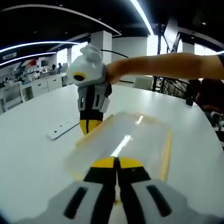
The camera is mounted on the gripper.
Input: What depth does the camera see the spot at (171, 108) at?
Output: Roughly 46.8 centimetres.
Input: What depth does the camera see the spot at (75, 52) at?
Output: Roughly 520.3 centimetres.
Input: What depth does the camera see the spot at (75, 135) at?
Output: Roughly 28.5 centimetres.
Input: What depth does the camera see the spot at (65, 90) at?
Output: Roughly 76.4 centimetres.
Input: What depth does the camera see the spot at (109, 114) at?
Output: Roughly 40.7 centimetres.
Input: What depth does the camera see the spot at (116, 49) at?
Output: Roughly 451.7 centimetres.
